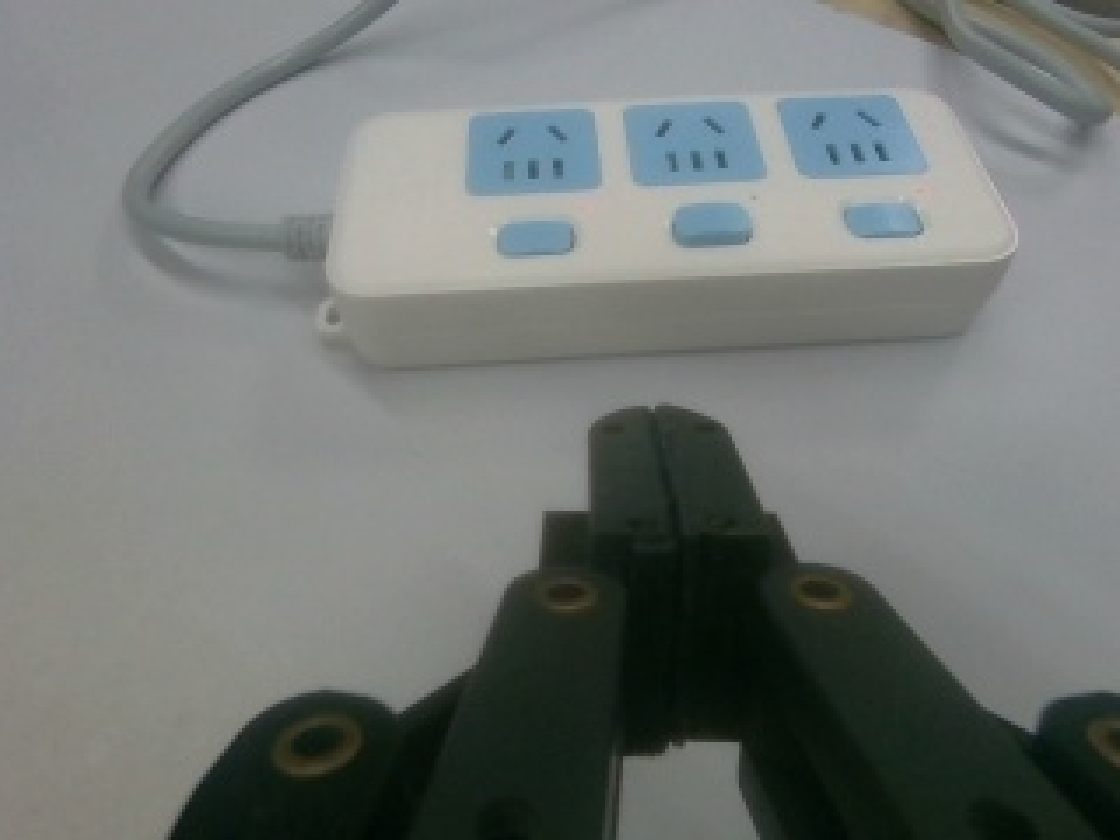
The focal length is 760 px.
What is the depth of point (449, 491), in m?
0.180
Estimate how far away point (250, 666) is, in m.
0.158
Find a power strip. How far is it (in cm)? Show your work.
Pixel: (596, 229)
Edge pixels: (329, 243), (1004, 206)
Apparent span = sqrt((1004 - 329)^2 + (243 - 206)^2) = 676 px
Physical span: about 16.6 cm
Depth = focal length * physical span / apparent span = 760 * 16.6 / 676 = 18.7 cm
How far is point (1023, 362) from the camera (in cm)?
19.9
